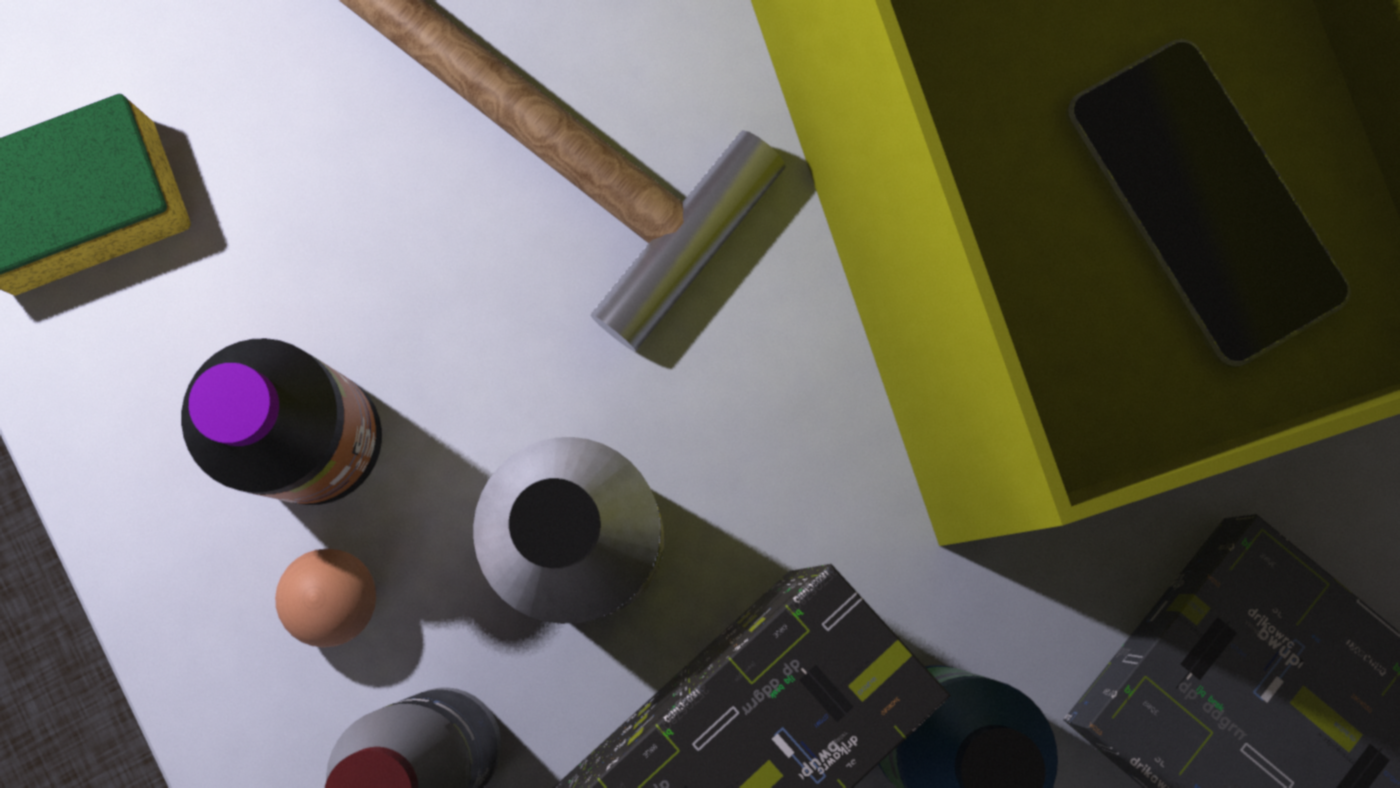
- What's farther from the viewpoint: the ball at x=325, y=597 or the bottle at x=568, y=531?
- The ball.
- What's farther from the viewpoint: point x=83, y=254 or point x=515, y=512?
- Point x=83, y=254.
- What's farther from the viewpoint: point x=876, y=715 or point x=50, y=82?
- Point x=50, y=82.
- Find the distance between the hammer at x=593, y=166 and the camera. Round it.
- Approx. 66 cm.
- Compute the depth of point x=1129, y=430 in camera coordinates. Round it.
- Approx. 67 cm.
